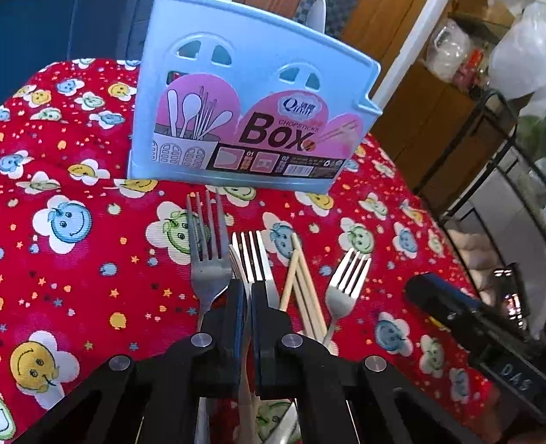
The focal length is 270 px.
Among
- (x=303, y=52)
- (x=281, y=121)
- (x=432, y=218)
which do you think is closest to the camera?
(x=303, y=52)

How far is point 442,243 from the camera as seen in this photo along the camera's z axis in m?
0.307

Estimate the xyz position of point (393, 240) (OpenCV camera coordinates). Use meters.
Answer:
(0.121, 0.018, 0.247)

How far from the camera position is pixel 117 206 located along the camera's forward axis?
0.141m

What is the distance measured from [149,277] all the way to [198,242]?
37 mm

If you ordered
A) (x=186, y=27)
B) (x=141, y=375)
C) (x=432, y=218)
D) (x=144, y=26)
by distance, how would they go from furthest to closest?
(x=144, y=26), (x=432, y=218), (x=186, y=27), (x=141, y=375)

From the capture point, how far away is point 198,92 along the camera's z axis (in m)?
0.136

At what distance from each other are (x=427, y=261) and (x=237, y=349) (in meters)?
0.250

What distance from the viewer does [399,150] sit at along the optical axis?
1.045 meters

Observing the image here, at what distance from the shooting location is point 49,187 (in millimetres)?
138

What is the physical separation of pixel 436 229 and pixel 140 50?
1237mm

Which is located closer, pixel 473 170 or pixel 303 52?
pixel 303 52

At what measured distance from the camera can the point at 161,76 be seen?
0.124 m

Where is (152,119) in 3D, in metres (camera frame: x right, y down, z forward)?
(-0.073, -0.063, 0.142)

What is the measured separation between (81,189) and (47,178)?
0.139 ft

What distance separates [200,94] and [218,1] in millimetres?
57

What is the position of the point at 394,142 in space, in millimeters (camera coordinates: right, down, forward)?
(558, -355, 1086)

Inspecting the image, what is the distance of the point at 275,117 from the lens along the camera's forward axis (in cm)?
16.1

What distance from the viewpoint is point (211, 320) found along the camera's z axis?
3.56 inches

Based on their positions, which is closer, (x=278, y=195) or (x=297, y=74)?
(x=297, y=74)

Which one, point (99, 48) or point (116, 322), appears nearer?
point (116, 322)

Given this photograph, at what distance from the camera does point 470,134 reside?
38.2 cm
